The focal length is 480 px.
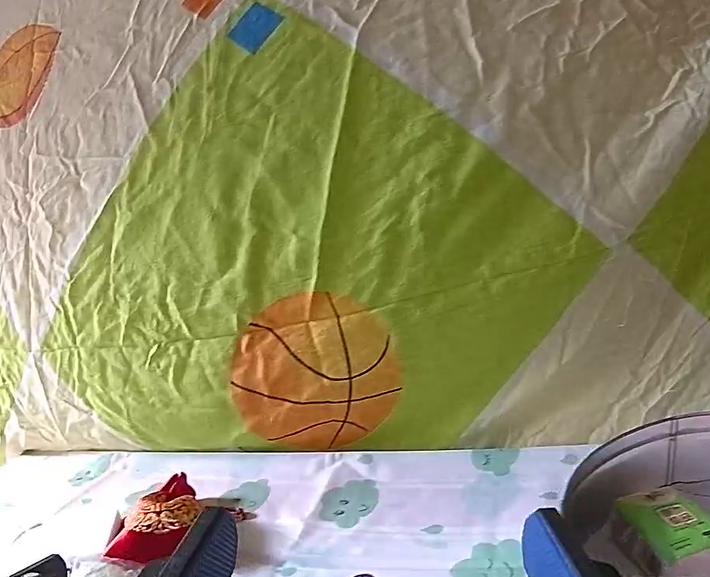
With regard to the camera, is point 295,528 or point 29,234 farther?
point 29,234

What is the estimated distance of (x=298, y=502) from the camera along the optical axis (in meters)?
0.348

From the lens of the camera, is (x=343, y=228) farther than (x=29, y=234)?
No

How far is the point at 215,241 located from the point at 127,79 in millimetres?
187

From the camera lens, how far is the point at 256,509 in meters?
0.342

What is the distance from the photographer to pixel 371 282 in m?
0.364

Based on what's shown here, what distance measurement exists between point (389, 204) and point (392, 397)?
0.159m

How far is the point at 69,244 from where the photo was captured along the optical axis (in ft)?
1.359

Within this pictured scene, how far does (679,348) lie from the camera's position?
347 mm

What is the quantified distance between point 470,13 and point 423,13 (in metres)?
0.035

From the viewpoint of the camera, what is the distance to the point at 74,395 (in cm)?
44.7

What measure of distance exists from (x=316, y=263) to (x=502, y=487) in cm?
22.2

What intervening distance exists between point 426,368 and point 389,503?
11.2cm

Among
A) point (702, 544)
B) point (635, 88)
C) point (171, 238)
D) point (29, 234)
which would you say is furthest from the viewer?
point (29, 234)

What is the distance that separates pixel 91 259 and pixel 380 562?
366 millimetres

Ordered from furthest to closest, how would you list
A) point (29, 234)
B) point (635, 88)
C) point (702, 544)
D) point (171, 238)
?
point (29, 234)
point (171, 238)
point (635, 88)
point (702, 544)

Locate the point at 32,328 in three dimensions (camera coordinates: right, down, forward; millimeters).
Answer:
(-352, 25, 441)

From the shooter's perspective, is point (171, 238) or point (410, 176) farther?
point (171, 238)

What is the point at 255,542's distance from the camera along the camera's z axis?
11.57 inches

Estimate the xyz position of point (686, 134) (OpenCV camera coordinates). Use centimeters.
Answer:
(25.3, -13.6, 30.0)

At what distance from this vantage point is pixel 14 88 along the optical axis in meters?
0.411

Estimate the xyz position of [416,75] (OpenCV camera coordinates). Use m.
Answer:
(0.043, -0.162, 0.335)

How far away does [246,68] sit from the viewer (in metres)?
0.359
